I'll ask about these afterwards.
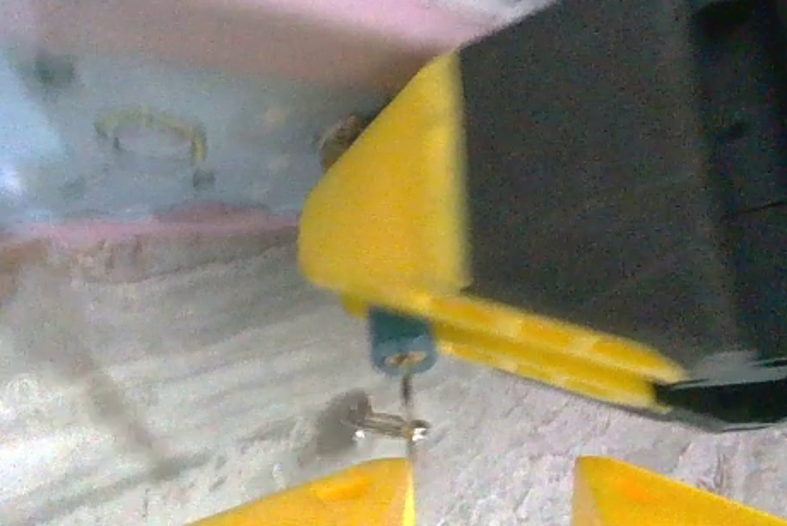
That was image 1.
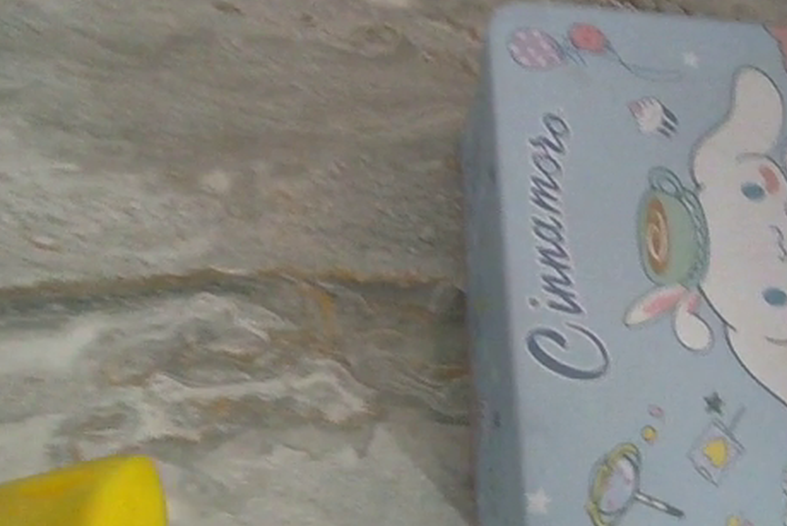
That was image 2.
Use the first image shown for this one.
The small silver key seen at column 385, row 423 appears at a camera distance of 156 millimeters.
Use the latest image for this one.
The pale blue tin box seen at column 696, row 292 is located 120 millimeters from the end effector's fingertips.
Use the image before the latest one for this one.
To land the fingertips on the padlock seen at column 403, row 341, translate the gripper 15 millimeters to the left, 9 millimeters up and 24 millimeters forward.
